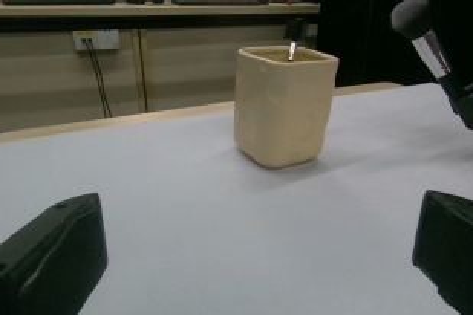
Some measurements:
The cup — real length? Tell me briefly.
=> The span of the cup along its longest direction is 13.8 centimetres.
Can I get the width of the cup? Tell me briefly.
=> Edge to edge, the cup spans 9.7 centimetres.
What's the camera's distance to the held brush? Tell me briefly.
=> Relative to the camera, the held brush sits at a depth of 34.2 centimetres.
